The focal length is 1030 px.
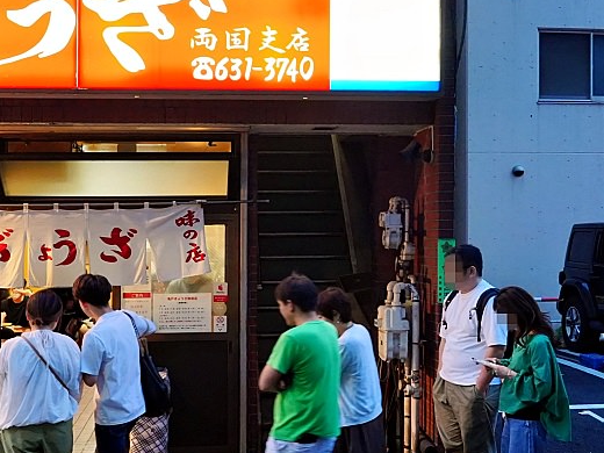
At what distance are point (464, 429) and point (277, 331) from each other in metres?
4.08

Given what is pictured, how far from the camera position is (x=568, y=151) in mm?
17003

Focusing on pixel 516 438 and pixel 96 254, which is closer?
pixel 516 438

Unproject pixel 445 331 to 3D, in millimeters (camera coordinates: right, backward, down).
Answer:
(1024, -7316, 750)

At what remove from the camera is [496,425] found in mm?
7488

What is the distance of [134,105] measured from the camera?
8.32 meters

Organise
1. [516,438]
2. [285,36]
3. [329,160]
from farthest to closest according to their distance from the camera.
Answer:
[329,160], [285,36], [516,438]

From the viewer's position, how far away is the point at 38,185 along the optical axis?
29.4 ft

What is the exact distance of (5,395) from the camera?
21.6 ft

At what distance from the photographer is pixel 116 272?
852 cm

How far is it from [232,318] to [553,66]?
1002cm

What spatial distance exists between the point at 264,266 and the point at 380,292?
1573mm

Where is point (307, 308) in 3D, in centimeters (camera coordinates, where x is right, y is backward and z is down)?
(4, -615, 48)

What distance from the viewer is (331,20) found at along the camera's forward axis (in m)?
7.88

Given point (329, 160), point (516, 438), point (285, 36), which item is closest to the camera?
point (516, 438)

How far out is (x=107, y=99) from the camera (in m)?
8.17

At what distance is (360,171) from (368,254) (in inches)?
42.7

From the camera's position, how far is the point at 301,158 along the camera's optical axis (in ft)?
44.0

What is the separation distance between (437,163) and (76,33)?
2.91 meters

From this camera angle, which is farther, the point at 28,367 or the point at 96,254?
the point at 96,254

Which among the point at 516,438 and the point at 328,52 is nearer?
the point at 516,438

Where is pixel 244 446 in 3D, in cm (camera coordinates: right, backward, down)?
(-47, -895, 187)

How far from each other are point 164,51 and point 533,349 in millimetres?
3538
